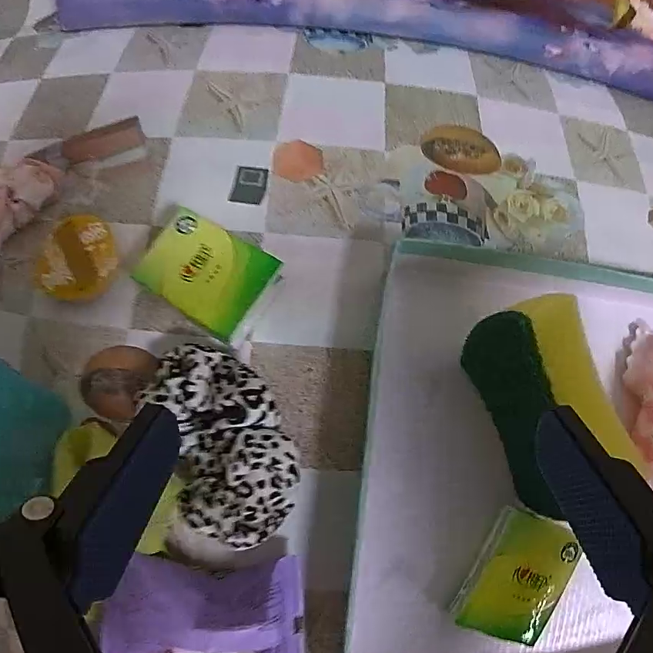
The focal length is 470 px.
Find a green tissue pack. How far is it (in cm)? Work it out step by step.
Pixel: (206, 271)
Edge pixels: (183, 313), (232, 234)
Span in pixels = sqrt((232 - 183)^2 + (313 - 234)^2) = 93 px
Physical span: about 4.6 cm
Depth = focal length * physical span / span in pixels = 470 * 4.6 / 93 = 23.2 cm
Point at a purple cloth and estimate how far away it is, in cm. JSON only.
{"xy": [210, 607], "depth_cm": 16.2}
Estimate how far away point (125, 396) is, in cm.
21.7
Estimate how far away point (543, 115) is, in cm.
31.8
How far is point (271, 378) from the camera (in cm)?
23.0
